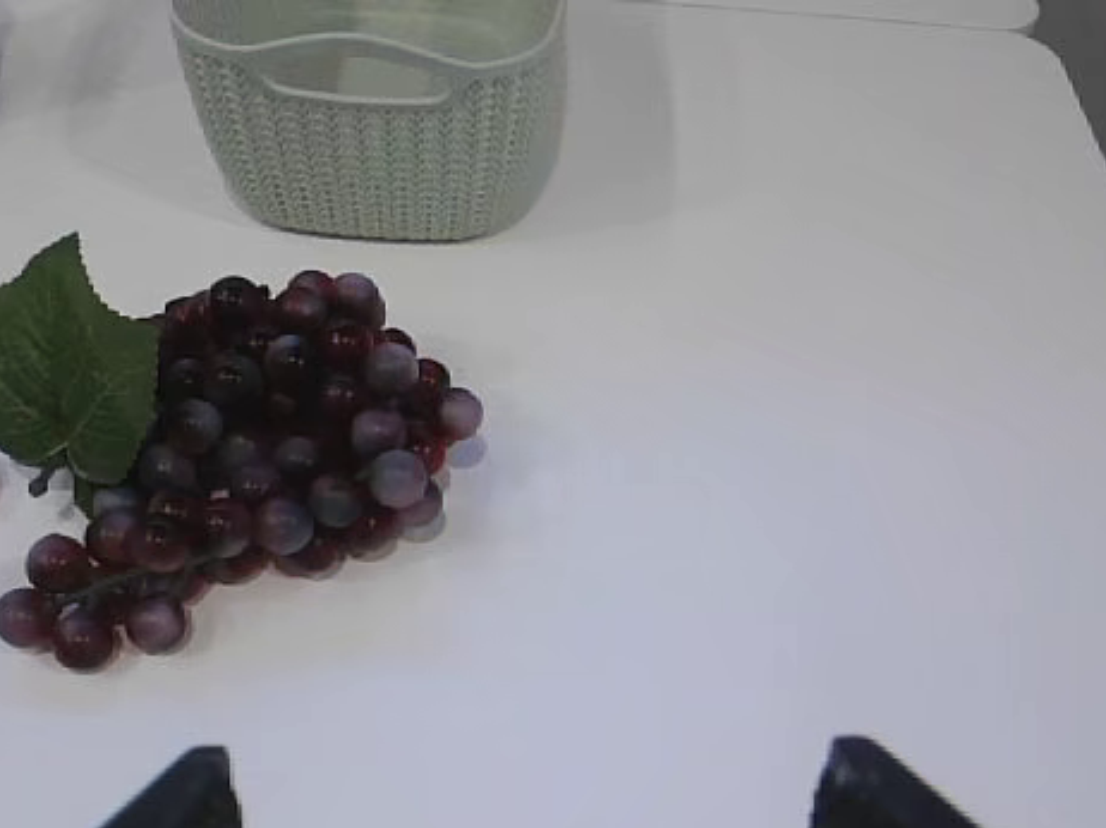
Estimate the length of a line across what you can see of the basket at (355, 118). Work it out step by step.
True size ≈ 14.8 cm
Edges: (199, 120), (561, 120)
Size in pixels = 561 − 199 = 362 px
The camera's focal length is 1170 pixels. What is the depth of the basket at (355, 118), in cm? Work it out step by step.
Distance = focal length × true size / size in pixels = 1170 × 14.8 / 362 = 47.8 cm
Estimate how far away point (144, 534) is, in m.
0.363
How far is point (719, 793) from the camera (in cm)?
36.2
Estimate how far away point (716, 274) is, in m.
0.513
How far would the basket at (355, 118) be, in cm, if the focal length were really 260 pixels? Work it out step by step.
Distance = focal length × true size / size in pixels = 260 × 14.8 / 362 = 10.6 cm
